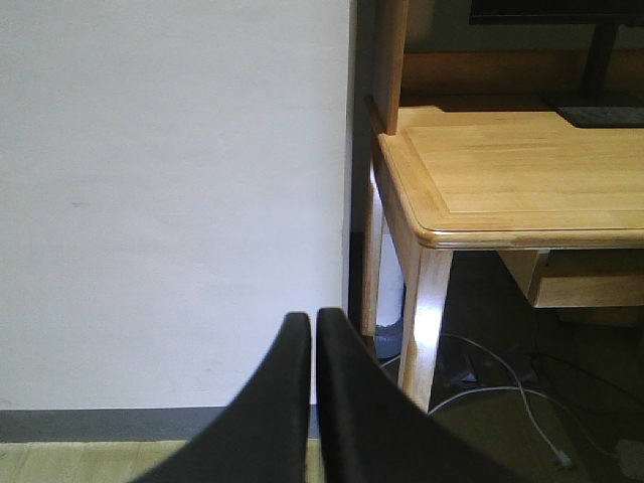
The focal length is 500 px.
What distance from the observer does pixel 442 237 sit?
0.537 metres

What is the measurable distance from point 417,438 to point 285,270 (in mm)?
847

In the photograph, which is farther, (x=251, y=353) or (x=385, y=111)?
(x=251, y=353)

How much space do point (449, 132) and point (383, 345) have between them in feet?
2.288

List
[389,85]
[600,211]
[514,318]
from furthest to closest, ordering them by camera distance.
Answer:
[514,318] > [389,85] > [600,211]

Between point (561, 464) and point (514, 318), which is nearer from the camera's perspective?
point (561, 464)

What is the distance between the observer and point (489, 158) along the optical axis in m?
0.702

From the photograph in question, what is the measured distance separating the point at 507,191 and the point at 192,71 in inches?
18.42

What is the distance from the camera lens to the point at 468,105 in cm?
91.1

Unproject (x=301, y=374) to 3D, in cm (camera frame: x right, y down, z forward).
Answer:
(-0.1, 2.7, 8.8)

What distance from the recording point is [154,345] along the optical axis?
98.8 cm

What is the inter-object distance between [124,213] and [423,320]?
0.524 m

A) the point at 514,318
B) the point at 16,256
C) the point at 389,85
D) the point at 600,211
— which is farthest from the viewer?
the point at 514,318

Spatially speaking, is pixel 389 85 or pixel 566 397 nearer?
pixel 389 85

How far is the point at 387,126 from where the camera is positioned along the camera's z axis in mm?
790

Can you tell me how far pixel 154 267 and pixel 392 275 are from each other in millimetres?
576

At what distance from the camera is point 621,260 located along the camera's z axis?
0.574 m

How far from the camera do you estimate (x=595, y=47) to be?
0.878m

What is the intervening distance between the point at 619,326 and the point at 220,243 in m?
1.238

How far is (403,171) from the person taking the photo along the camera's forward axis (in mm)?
672

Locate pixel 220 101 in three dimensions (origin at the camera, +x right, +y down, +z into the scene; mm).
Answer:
(-134, -182, 756)

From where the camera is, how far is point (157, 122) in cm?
77.0

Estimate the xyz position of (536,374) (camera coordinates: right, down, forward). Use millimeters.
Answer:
(590, 398, 1309)
